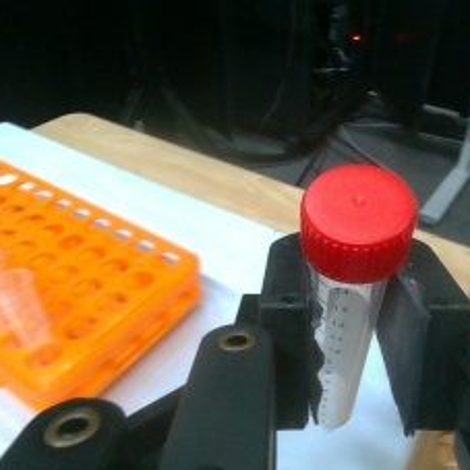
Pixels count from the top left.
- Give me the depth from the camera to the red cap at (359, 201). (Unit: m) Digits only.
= 0.073
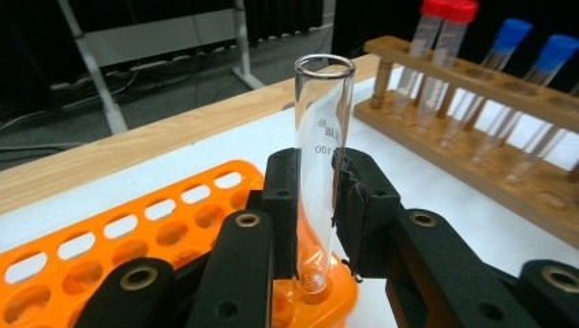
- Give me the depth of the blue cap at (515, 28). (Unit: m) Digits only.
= 0.202
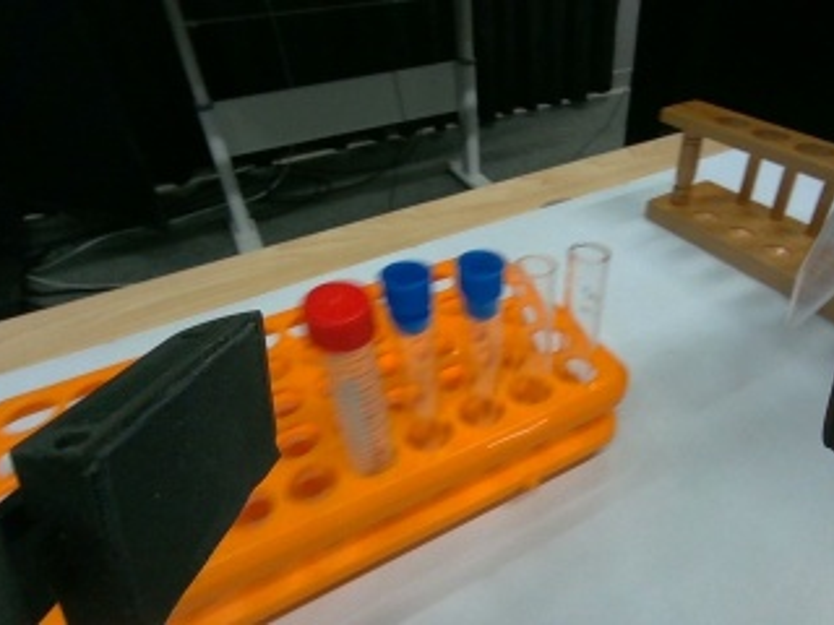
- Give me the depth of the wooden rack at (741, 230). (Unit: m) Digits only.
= 0.397
